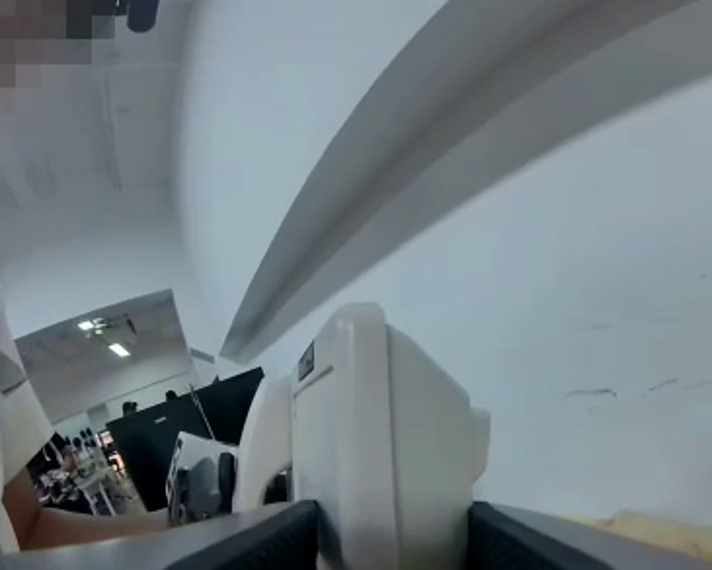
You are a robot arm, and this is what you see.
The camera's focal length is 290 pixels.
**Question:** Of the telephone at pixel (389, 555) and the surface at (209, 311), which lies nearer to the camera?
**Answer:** telephone at pixel (389, 555)

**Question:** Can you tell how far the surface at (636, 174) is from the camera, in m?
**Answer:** 0.270

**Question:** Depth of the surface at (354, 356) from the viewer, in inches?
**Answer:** 3.0

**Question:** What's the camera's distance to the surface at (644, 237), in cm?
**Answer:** 27.0

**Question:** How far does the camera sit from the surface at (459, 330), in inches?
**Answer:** 21.1

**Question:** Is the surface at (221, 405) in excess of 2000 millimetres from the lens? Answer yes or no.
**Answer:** No

